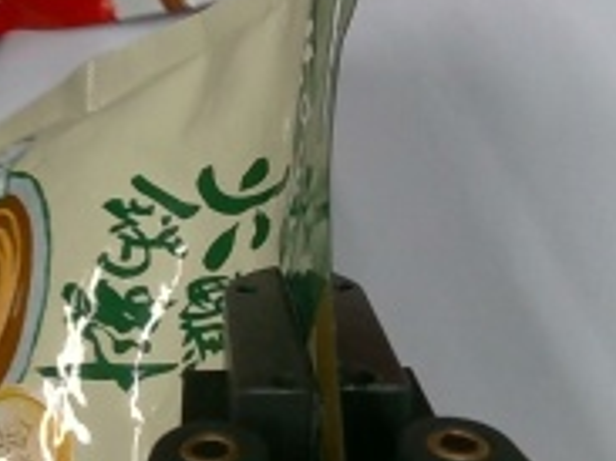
**I'd like to know which is nearer the camera: pixel (395, 38) or pixel (540, 297).**
Pixel (540, 297).

**camera to pixel (176, 304) distance pls
Give it in metres.**
0.158m.

**Is pixel (439, 425) or is pixel (99, 452) the farther one from the camera?**
Pixel (99, 452).

**In the actual world, pixel (587, 402) is how far from pixel (176, 304), in metres?**
0.086m.

**What depth would a depth sensor at the camera report for pixel (587, 402), in metres?**
0.148m.

**Distance from pixel (153, 324) to pixel (99, 452), in metres?**
0.030m.

**Checking: how far is pixel (153, 324) from my camera right now, in metres?**
0.157m.

